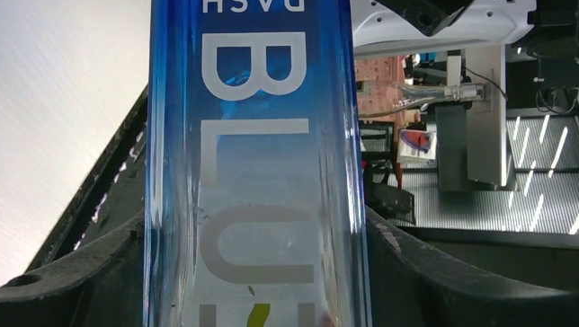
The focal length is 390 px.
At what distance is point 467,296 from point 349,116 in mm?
59

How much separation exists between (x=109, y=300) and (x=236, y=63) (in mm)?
67

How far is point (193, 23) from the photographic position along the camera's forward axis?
0.355 ft

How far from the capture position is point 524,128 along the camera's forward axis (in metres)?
4.435

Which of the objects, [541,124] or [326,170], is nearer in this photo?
[326,170]

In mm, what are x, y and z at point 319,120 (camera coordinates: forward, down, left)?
(106, -12, -8)

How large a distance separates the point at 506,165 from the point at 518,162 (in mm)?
3829

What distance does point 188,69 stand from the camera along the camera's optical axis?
10.6cm

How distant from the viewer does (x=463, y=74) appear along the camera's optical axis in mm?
982

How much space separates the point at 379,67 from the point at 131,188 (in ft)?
2.325

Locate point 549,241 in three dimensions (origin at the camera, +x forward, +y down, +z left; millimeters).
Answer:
(3560, 677, -2267)

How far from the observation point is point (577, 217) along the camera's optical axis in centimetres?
372.7

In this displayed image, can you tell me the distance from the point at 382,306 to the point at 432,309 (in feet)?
0.096

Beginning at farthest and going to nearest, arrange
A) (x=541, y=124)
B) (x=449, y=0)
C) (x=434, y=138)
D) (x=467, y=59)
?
1. (x=541, y=124)
2. (x=434, y=138)
3. (x=467, y=59)
4. (x=449, y=0)

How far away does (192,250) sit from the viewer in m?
0.097

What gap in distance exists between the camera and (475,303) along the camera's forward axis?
0.057 metres

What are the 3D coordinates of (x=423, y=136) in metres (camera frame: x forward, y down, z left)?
(3.231, -0.218, -1.077)

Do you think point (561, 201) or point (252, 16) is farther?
point (561, 201)

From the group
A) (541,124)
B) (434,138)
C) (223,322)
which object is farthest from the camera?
(541,124)

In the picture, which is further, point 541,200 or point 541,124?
point 541,124

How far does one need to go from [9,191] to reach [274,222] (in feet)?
0.711

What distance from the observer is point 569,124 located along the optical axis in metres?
4.213

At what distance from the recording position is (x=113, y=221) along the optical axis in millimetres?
313
